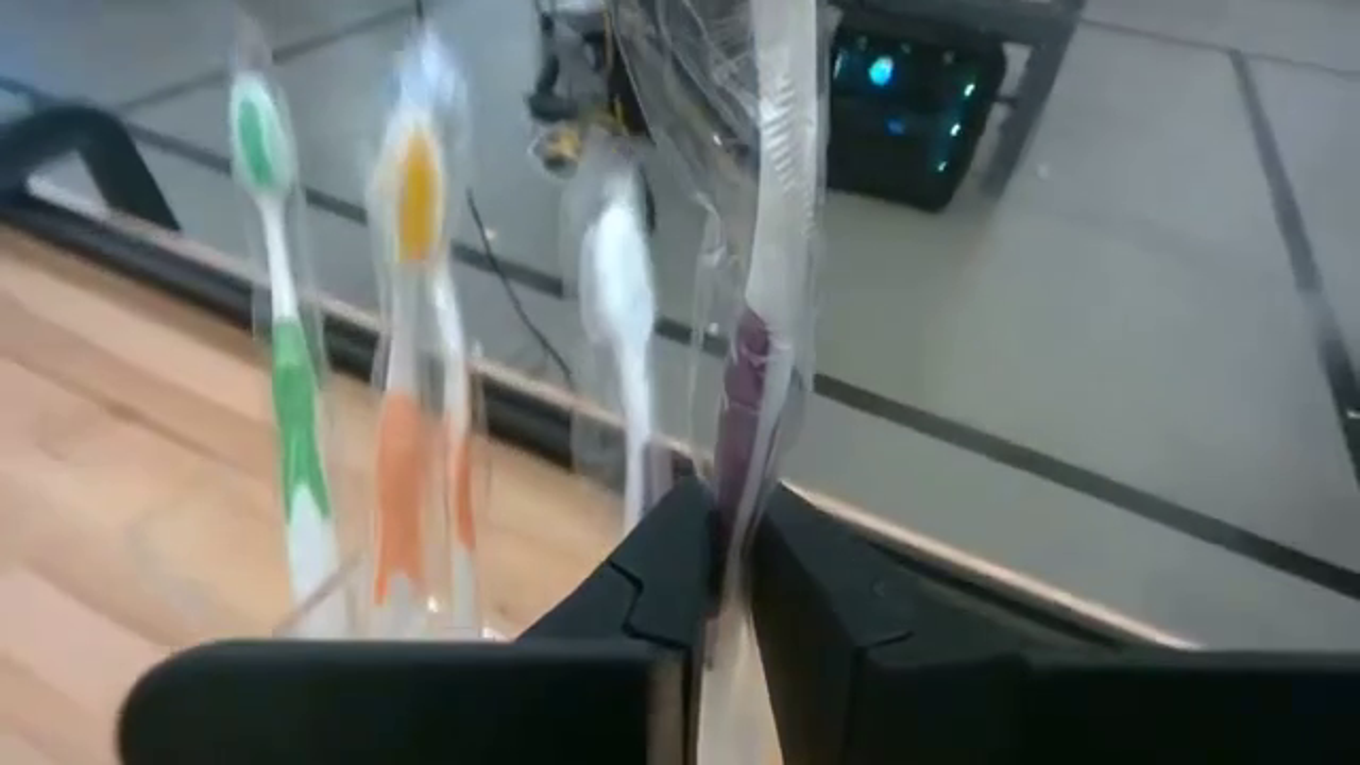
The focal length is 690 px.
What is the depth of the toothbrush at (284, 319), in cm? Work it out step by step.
True size ≈ 14.8 cm
Opposite edges: (254, 73), (318, 588)
Size in pixels = √((318 − 254)² + (588 − 73)²) = 519 px
Distance = focal length × true size / size in pixels = 690 × 14.8 / 519 = 19.7 cm
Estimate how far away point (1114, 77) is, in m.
3.16
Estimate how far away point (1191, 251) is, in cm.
215.3
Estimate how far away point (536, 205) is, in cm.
204.4
